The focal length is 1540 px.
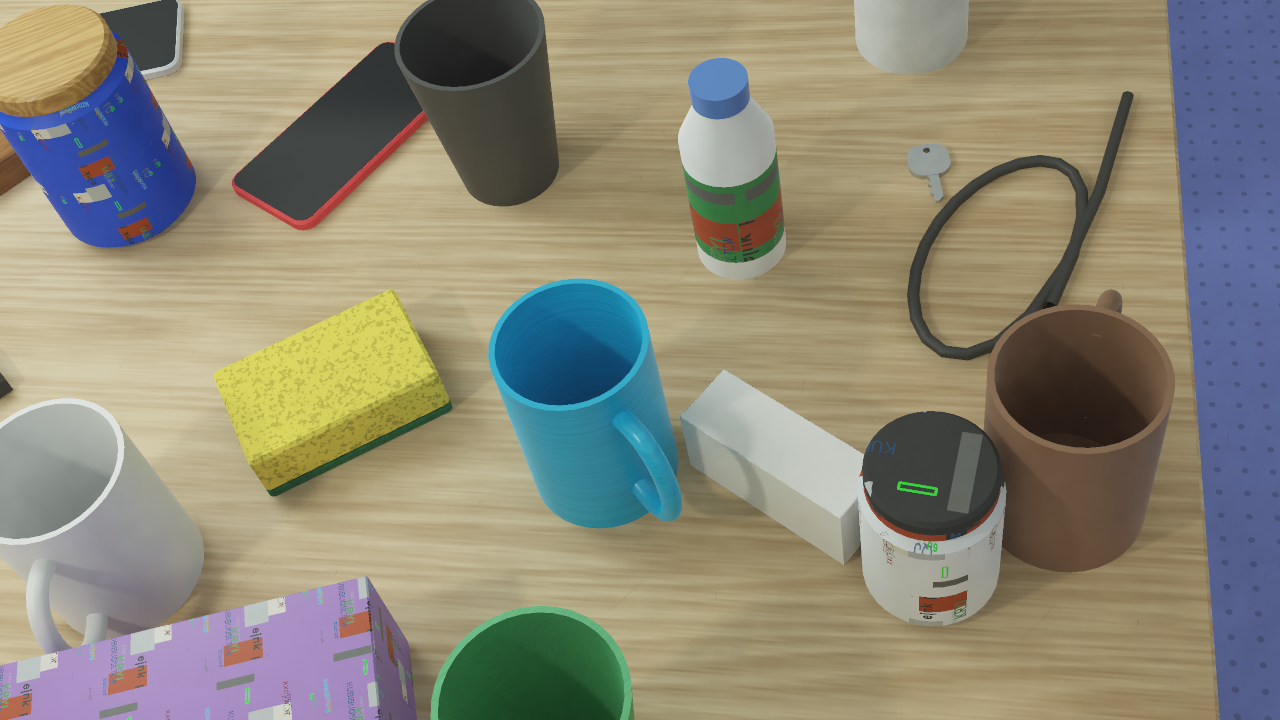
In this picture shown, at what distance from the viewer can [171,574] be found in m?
0.771

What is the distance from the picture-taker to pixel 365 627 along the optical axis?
0.683m

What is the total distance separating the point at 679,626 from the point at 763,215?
225 mm

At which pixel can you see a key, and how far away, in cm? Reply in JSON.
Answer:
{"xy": [929, 166], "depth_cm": 88.0}

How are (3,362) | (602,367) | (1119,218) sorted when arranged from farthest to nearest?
1. (3,362)
2. (1119,218)
3. (602,367)

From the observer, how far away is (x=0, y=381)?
0.877 m

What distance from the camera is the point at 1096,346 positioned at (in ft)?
2.302

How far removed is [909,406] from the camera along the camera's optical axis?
0.793 meters

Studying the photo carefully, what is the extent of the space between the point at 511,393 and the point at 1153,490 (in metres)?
0.313

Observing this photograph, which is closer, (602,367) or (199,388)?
(602,367)

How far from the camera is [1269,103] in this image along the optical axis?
1.745 meters

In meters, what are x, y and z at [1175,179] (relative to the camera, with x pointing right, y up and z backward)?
(0.296, 0.100, -0.853)

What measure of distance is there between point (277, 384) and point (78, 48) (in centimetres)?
22.5

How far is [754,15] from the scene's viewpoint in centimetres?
97.9

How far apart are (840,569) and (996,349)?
139 mm

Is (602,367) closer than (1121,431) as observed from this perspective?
No

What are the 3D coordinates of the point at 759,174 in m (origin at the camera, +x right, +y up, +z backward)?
(0.062, 0.096, -0.795)

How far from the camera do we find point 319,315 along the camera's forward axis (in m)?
0.887
